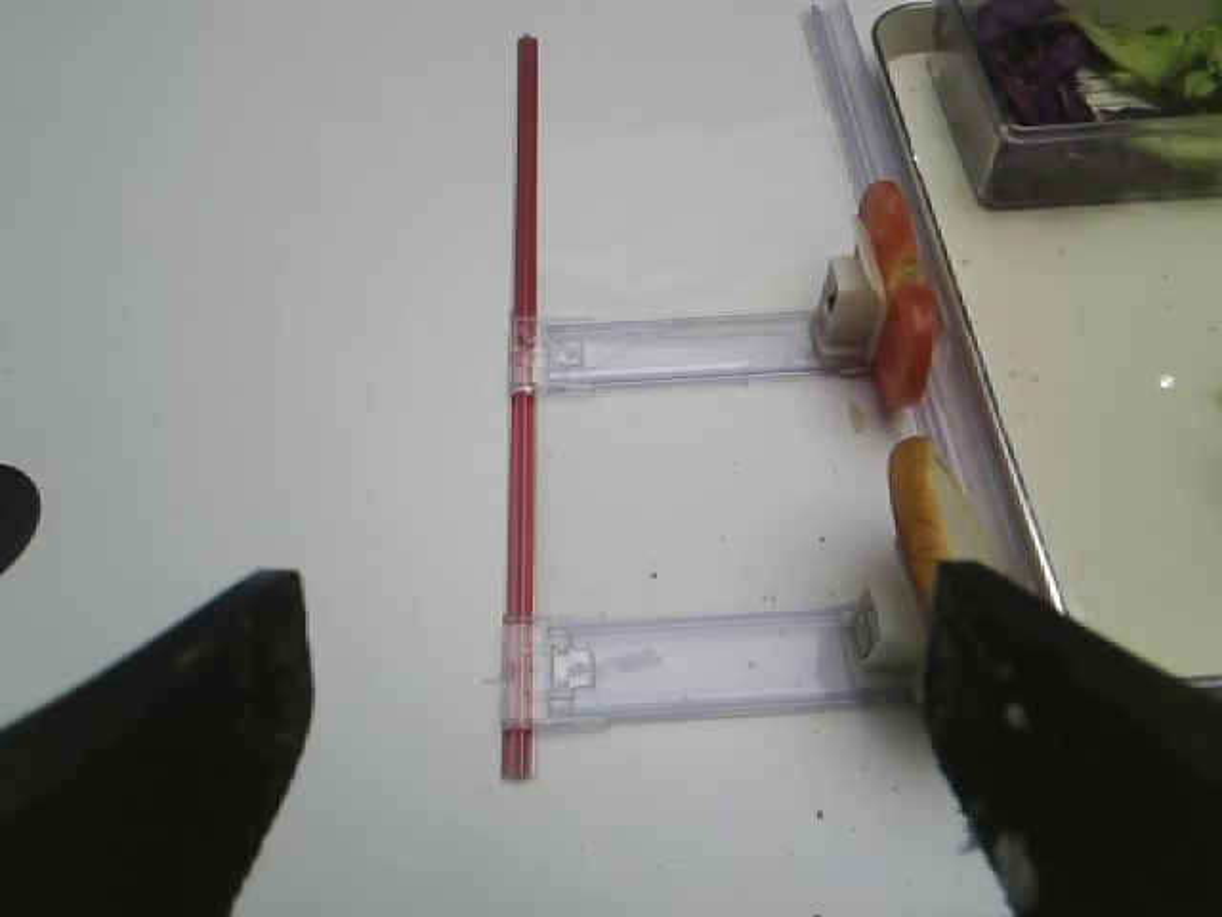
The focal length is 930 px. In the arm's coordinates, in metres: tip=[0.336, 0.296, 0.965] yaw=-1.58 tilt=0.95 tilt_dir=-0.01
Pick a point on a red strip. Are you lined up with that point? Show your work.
Red strip: pixel (520, 602)
Going straight down, the gripper lands at: (614, 870)
Error right in the image ≈ -0.034 m
Error up in the image ≈ 0.089 m
Image right, in the arm's axes = (cos(yaw), sin(yaw)) = (cos(-1.58), sin(-1.58)) = (-0.009, -1.000)
Image up, in the arm's axes = (-sin(yaw), cos(yaw)) = (1.000, -0.009)
Move = error right × image right + error up × image up = -0.034 × (-0.009, -1.000) + 0.089 × (1.000, -0.009) = (0.089, 0.033) m
Target = tip + move = (0.336, 0.296) + (0.089, 0.033) = (0.425, 0.329) m
Length of the move = √(0.089² + 0.033²) = 0.095 m
Lined up (within 0.02 m)? 0.095 ≥ 0.02, so no
